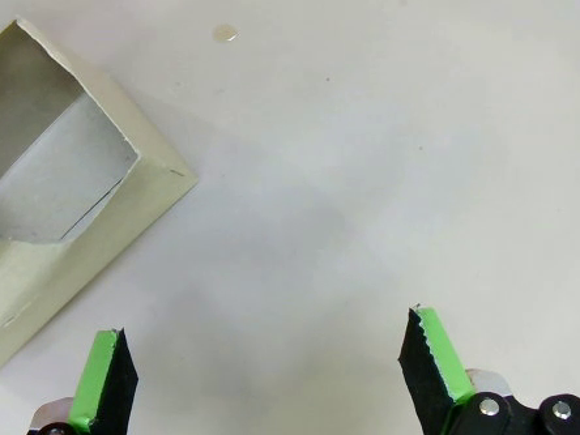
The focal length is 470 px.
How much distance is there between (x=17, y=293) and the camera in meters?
0.180

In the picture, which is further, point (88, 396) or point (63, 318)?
point (63, 318)

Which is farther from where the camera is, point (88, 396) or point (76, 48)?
point (76, 48)

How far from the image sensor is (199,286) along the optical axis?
0.240 metres

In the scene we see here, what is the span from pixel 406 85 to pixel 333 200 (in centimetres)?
7.4

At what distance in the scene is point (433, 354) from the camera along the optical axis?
116mm

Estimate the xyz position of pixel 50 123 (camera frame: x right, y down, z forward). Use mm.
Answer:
(-139, -55, 248)

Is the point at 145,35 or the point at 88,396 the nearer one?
the point at 88,396

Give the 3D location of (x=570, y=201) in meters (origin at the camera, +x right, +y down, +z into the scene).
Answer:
(0.158, -0.008, 0.234)

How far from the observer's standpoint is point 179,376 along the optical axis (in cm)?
23.8

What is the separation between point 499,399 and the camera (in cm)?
9.7

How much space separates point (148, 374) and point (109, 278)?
2.22 inches

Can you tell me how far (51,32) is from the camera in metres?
0.254

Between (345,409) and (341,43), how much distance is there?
19.4 centimetres

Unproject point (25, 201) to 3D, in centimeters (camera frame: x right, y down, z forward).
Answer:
(-15.4, -0.9, 24.7)

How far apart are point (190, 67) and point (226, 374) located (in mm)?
167

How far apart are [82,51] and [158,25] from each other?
0.049m

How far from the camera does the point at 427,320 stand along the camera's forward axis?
130 mm

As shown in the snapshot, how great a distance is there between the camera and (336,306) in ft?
0.777

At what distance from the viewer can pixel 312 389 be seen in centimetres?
23.5

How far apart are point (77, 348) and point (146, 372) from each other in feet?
0.143
